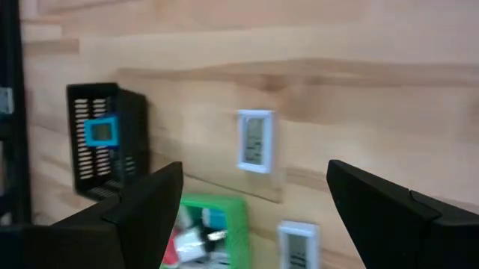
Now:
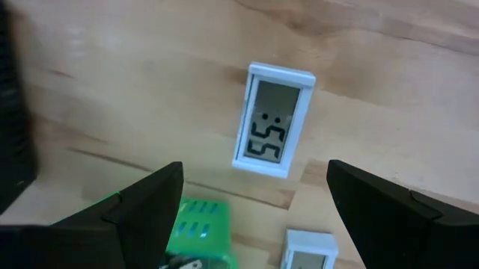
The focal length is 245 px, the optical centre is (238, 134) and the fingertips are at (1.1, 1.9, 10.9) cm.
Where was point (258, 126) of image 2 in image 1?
[249, 143]
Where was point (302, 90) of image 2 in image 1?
[264, 119]
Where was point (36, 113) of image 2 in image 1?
[152, 151]
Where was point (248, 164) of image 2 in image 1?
[244, 166]
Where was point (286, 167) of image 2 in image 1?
[266, 166]
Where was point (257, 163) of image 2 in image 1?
[249, 165]
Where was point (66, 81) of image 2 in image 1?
[165, 131]
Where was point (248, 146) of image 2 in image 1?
[245, 156]
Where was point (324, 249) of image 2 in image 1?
[306, 232]
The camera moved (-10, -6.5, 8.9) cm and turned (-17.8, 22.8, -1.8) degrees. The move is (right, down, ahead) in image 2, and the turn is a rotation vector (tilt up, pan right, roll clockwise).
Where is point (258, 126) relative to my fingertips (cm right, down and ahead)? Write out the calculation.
Match in image 1: (249, 143)
Lens distortion: small
Corrected for the turn = (249, 143) rotated by (17.8, -22.8, 1.8) degrees = (146, 61)
Shift in x = 146 - 258 = -112 px
Pixels from centre = 146 - 238 = -92 px
Depth = (focal length × move right - pixels from centre × move ahead) / shift = (245 × (-10) - (-92) × 8.9) / (-112) = (-2450 - (-818.8)) / (-112) = -1631.2 / (-112) = 14.6 cm
Right of the camera = (x - centre x) × depth / focal length = (258 - 238) × 14.6 / 245 = 1.2 cm
Down from the camera = (y - centre y) × depth / focal length = (126 - 134) × 14.6 / 245 = -0.5 cm
From the fingertips = (right, down, depth) - fingertips = (1.2, -0.5, 14.6) - (1.1, 1.9, 10.9) = (0.1, -2.4, 3.7) cm
Would the fingertips close on that exact spot? no
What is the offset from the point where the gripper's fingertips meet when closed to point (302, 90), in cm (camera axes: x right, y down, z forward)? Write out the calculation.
Match in image 1: (264, 119)
Lens distortion: small
Corrected for the turn = (264, 119) rotated by (17.8, -22.8, 1.8) degrees = (164, 34)
Shift in x = 164 - 302 = -138 px
Pixels from centre = 164 - 238 = -74 px
Depth = (focal length × move right - pixels from centre × move ahead) / shift = (245 × (-10) - (-74) × 8.9) / (-138) = (-2450 - (-658.6)) / (-138) = -1791.4 / (-138) = 13.0 cm
Right of the camera = (x - centre x) × depth / focal length = (302 - 238) × 13.0 / 245 = 3.4 cm
Down from the camera = (y - centre y) × depth / focal length = (90 - 134) × 13.0 / 245 = -2.3 cm
From the fingertips = (right, down, depth) - fingertips = (3.4, -2.3, 13.0) - (1.1, 1.9, 10.9) = (2.3, -4.2, 2.1) cm
Would the fingertips close on that exact spot? no
